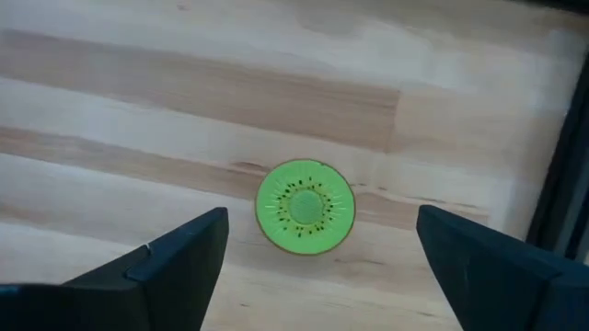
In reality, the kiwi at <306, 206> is 4.9cm wide.
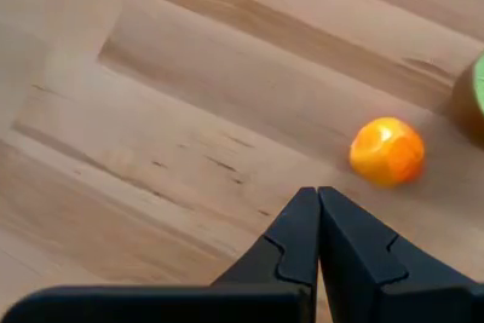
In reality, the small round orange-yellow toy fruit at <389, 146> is 3.1cm wide.
